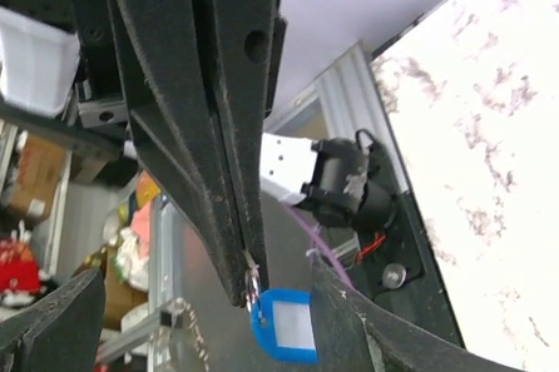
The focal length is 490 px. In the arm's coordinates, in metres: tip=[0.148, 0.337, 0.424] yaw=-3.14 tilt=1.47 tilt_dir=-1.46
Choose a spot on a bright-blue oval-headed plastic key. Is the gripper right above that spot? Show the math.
Bright-blue oval-headed plastic key: at (280, 313)
Where the gripper would land: (243, 290)
Offset right in the picture: about 0.006 m
Offset up in the picture: about -0.008 m
Picture right, in the arm's axes = (cos(yaw), sin(yaw)) = (cos(-3.14), sin(-3.14)) = (-1.000, -0.002)
Picture up, in the arm's axes = (-sin(yaw), cos(yaw)) = (0.002, -1.000)
Move = offset right * picture right + offset up * picture up = 0.006 * (-1.000, -0.002) + (-0.008) * (0.002, -1.000) = (-0.006, 0.008) m
Target = tip + move = (0.148, 0.337) + (-0.006, 0.008) = (0.142, 0.345) m
Length of the move = sqrt((-0.006)^2 + 0.008^2) = 0.010 m
Lined up (within 0.02 m)? 0.010 < 0.02, so yes
